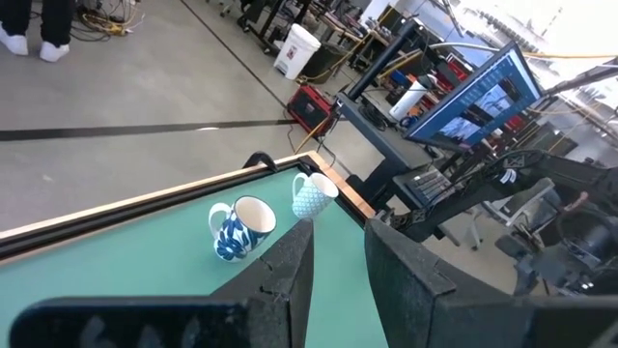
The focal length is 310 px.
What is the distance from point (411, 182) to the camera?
1.260 meters

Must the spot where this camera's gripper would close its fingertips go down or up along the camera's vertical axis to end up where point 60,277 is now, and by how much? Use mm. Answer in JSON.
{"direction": "down", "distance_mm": 115}

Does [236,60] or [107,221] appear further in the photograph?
[236,60]

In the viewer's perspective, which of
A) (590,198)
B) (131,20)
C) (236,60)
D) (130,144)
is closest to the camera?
(590,198)

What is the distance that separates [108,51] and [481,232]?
445.7 cm

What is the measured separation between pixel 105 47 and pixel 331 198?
8.071 feet

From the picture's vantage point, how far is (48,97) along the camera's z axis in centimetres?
169.4

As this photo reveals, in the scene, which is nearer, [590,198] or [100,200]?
[590,198]

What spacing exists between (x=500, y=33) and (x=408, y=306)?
5614 mm

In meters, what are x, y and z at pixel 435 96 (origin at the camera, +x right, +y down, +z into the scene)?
(0.564, -0.366, 1.414)

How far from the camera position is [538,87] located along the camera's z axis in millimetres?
1251

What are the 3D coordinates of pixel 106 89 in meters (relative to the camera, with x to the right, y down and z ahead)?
(-1.330, -0.567, 2.009)

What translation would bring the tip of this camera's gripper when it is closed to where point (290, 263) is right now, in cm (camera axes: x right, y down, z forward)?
(-1.5, 0.1, -3.8)

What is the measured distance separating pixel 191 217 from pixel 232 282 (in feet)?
1.916

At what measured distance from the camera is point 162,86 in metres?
2.394

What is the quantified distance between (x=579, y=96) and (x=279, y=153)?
4.634 m

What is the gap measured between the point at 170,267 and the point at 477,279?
533 mm

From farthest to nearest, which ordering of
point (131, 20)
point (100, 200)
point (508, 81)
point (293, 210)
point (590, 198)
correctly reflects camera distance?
point (131, 20), point (100, 200), point (508, 81), point (293, 210), point (590, 198)

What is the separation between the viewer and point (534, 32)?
13.765 feet

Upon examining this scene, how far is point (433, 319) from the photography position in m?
0.060

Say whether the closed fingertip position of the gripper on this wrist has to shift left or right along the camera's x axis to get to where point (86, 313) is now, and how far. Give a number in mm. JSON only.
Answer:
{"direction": "left", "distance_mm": 36}

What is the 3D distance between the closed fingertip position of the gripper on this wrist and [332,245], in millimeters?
703

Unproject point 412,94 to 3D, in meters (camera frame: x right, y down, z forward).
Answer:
(0.490, -0.401, 1.514)

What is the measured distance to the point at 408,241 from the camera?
0.085 metres

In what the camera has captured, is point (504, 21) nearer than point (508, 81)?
No

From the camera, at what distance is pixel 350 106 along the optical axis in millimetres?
1331

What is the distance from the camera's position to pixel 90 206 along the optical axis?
140.1 centimetres
